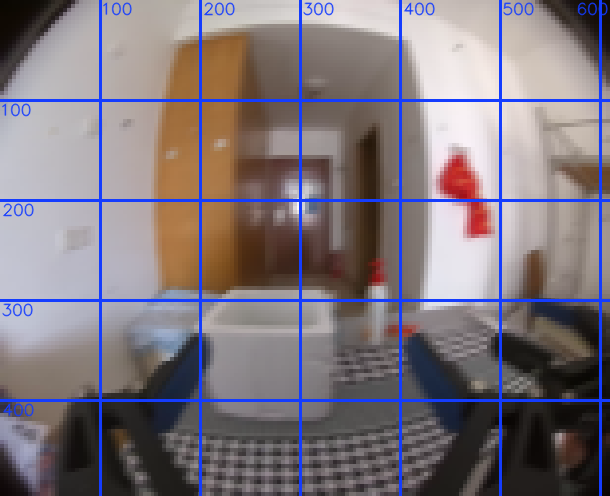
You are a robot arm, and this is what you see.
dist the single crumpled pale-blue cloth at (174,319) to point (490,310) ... 2.4 meters.
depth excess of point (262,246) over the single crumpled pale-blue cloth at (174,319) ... 1.8 meters.
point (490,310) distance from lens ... 1.6 meters.
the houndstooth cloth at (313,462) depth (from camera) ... 0.2 meters.
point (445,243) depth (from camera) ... 1.4 meters.
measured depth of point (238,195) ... 1.5 meters.
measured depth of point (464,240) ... 1.4 meters.
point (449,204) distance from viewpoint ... 1.4 meters.
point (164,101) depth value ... 1.2 meters.
